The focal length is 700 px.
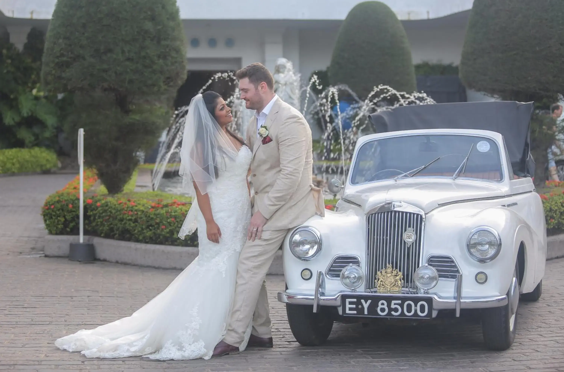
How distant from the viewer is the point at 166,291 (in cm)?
541

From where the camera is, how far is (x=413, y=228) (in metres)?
4.95

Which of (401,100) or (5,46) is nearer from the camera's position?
(401,100)

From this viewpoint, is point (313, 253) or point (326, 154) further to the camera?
point (326, 154)

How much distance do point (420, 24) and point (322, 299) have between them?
830 inches

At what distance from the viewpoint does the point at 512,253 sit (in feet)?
15.9

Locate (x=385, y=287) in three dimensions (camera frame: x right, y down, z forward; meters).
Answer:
(0.72, 0.71, 4.92)

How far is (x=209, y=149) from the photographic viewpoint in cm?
531

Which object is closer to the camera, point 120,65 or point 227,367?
point 227,367

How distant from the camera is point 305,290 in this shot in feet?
16.4

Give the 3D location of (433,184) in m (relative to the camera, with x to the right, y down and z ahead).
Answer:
(1.24, -0.01, 5.77)

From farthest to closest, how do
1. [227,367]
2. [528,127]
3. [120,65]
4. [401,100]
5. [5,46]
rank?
[5,46]
[401,100]
[120,65]
[528,127]
[227,367]

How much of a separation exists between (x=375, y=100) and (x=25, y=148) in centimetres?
1141

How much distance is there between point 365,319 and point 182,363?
134 cm

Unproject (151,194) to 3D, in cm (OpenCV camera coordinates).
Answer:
(-199, 13, 1076)

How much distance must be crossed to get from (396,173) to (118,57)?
5.01 metres

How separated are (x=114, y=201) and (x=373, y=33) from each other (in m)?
11.1

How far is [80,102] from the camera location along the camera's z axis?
32.8 feet

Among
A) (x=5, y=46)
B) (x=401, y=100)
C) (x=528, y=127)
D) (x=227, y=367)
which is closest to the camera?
(x=227, y=367)

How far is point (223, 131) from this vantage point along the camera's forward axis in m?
5.46

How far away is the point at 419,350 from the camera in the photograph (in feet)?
17.5

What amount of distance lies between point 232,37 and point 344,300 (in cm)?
1982

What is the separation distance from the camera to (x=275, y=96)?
5.41 metres
